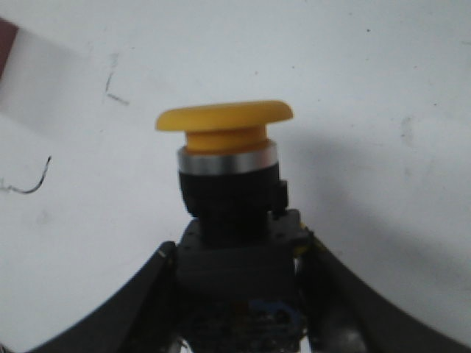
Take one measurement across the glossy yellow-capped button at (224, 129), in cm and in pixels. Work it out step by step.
True size ≈ 1.2 cm
Edges: (222, 103), (227, 151)
Size in pixels = √((227 - 222)² + (151 - 103)²) = 48 px
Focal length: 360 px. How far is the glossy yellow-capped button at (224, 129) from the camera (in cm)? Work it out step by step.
Depth = focal length × true size / size in pixels = 360 × 1.2 / 48 = 9.0 cm
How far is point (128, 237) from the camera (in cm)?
24.8
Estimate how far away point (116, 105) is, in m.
0.246
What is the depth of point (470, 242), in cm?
19.8
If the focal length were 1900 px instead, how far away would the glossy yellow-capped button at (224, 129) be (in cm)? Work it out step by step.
Depth = focal length × true size / size in pixels = 1900 × 1.2 / 48 = 47.5 cm
